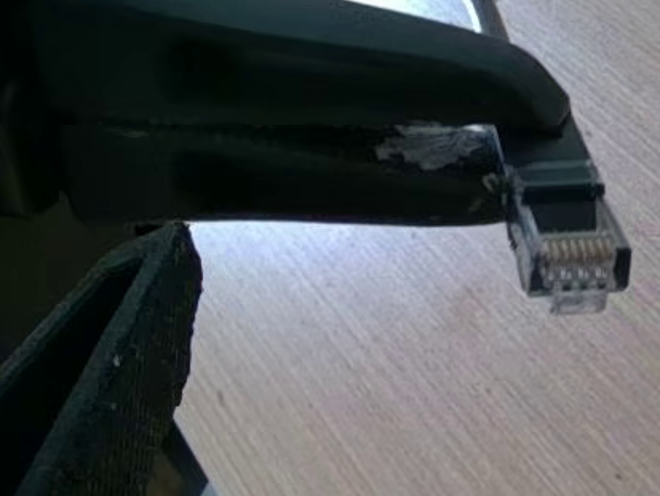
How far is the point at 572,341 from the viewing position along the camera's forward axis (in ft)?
1.117

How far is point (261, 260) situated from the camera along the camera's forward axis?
18.33 inches

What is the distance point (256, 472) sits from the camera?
1.458 ft

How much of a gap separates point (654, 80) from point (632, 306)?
78 millimetres

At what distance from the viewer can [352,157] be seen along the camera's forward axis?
16.4 cm

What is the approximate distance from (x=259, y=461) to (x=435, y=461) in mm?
98

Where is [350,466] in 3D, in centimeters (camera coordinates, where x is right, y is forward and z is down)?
(0.9, 40.5, 8.6)

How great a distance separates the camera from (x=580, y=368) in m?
0.336

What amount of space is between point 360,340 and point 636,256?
0.127 metres

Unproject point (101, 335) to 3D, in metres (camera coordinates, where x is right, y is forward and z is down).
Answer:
(-0.022, 0.106, 0.009)

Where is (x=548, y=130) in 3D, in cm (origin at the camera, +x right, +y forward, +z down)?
(3.2, 14.9, -1.7)

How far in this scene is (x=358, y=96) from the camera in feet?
0.511

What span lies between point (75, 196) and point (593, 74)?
228 mm

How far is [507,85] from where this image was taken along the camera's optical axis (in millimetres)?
148

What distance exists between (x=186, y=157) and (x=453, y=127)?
0.142 feet

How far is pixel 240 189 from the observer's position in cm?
17.3

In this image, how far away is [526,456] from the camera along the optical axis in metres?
0.345
